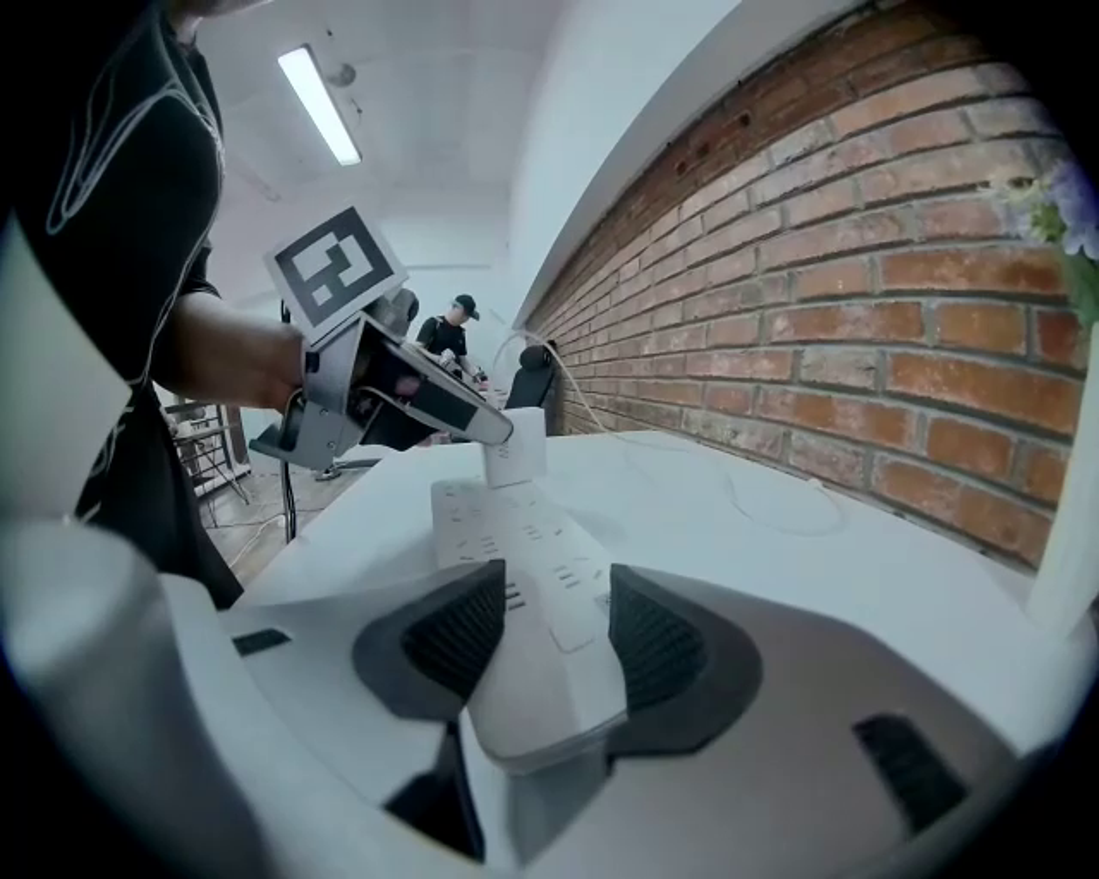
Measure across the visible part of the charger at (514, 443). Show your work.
Physical size ≈ 6.5 cm
Opposite edges: (514, 409), (514, 483)
Apparent size = 483 − 409 = 74 px
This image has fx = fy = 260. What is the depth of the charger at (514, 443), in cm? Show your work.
Depth = focal length × physical size / apparent size = 260 × 6.5 / 74 = 22.8 cm
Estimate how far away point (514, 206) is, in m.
1.916
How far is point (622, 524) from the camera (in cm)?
22.1
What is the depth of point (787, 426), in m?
0.297
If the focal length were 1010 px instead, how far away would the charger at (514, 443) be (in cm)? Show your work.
Depth = focal length × physical size / apparent size = 1010 × 6.5 / 74 = 88.7 cm
